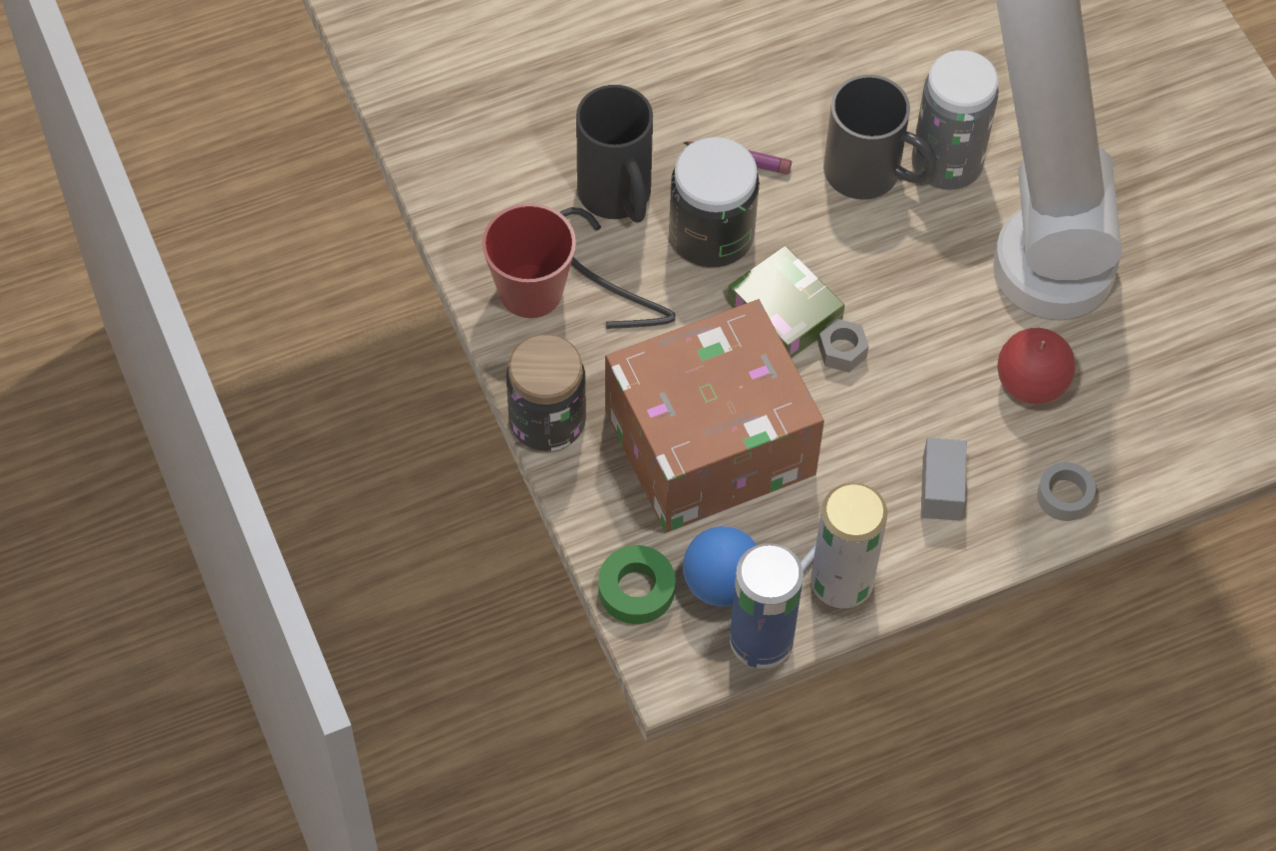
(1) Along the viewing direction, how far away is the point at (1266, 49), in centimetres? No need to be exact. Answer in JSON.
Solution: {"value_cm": 359}
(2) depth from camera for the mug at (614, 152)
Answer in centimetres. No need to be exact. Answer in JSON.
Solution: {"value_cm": 234}
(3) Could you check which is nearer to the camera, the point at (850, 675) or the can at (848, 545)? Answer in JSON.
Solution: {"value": "can at (848, 545)"}
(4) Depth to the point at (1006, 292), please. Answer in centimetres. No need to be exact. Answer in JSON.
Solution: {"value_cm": 239}
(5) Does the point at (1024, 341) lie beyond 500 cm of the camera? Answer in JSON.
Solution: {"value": false}
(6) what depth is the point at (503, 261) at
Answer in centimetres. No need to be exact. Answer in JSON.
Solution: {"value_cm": 238}
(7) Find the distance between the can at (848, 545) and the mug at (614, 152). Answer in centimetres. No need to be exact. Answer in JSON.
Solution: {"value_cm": 43}
